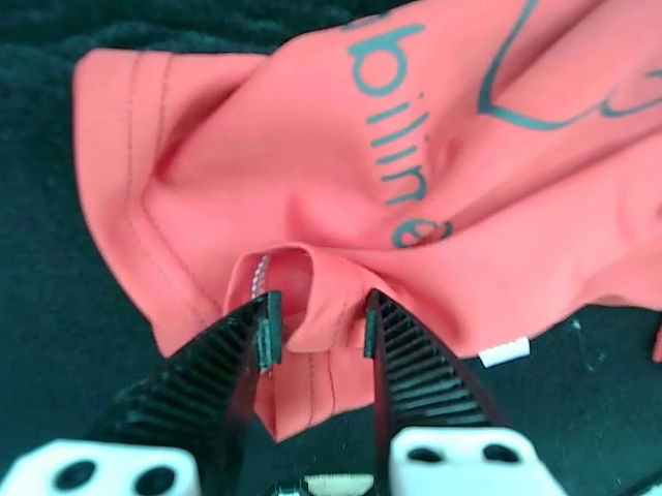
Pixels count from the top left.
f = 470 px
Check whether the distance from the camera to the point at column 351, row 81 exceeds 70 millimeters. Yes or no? yes
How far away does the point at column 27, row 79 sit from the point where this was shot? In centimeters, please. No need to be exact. approximately 13 centimeters
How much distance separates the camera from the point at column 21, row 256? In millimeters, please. approximately 155 millimeters
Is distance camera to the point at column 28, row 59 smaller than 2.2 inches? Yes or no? no
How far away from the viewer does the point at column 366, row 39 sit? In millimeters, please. approximately 128 millimeters
